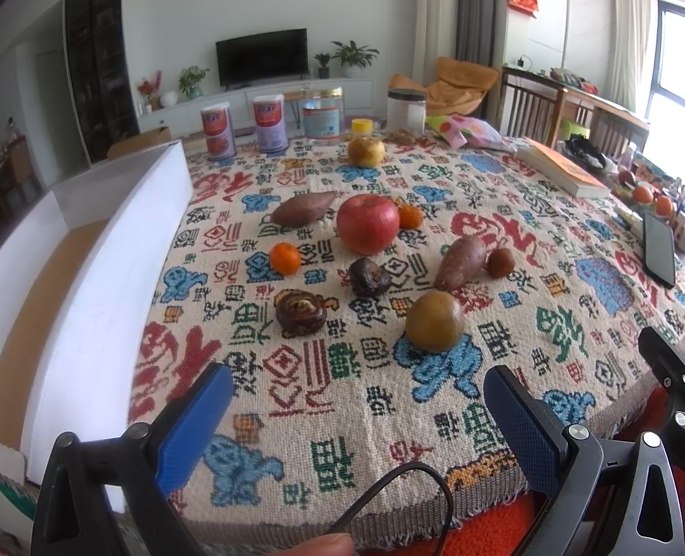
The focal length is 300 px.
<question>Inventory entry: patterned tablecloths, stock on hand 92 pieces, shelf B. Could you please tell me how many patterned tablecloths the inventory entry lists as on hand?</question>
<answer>92 pieces</answer>
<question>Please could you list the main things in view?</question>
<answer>Red apple, small orange fruits, other produce, jars, canisters, white box, phone, book, television, plants, gripper</answer>
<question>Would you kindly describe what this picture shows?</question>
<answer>A gripper with blue pads faces a table with a colourful patterned cloth, where fruit and other produce are spread out in front of some jars and canisters, with a living room behind.</answer>
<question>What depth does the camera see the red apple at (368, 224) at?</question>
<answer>About 28.9cm.</answer>
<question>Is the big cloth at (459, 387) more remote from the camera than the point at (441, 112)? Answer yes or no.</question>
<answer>No</answer>
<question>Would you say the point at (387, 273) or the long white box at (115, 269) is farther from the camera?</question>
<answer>I'd go with the point at (387, 273).</answer>
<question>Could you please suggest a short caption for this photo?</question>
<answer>Fruit on a patterned tablecloth</answer>
